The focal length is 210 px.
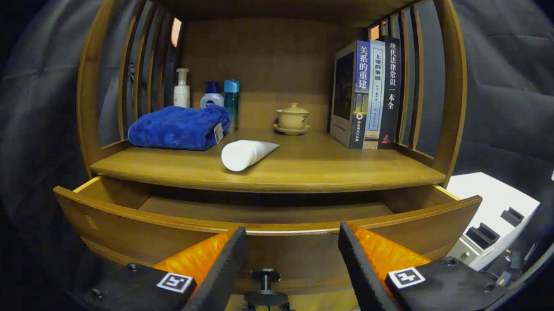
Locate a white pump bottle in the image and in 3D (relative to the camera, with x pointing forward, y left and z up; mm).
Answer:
(182, 90), at (507, 265, 204)

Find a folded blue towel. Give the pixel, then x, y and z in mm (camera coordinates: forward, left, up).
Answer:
(178, 128), at (336, 176, 53)

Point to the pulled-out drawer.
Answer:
(266,231)

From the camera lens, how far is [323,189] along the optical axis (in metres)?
0.24

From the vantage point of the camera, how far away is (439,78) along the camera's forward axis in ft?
2.78

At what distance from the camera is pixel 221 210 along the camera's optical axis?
0.38m

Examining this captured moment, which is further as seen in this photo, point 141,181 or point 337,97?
point 337,97

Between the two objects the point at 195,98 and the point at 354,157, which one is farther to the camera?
the point at 195,98

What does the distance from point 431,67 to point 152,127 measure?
4.381 feet

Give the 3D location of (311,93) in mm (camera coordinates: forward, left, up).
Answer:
(568, -97, 204)

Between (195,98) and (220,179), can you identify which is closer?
(220,179)

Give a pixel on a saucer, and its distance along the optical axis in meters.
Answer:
(292, 131), 0.501 meters

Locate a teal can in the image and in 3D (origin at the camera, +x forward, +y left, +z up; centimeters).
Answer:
[232,101], at (51.4, 11.9, 16.0)

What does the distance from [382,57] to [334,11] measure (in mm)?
230

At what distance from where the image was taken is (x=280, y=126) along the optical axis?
52.3 cm

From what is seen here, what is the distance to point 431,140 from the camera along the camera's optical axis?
0.95 meters

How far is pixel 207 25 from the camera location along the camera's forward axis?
1.600 feet

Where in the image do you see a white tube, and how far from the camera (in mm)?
[247, 153], 259 mm

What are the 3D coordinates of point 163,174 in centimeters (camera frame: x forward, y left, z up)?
(25.1, 15.5, -3.0)

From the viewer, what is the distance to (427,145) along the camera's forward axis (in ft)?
3.17

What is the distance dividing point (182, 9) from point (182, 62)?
0.20 meters

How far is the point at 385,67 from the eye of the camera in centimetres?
35.0
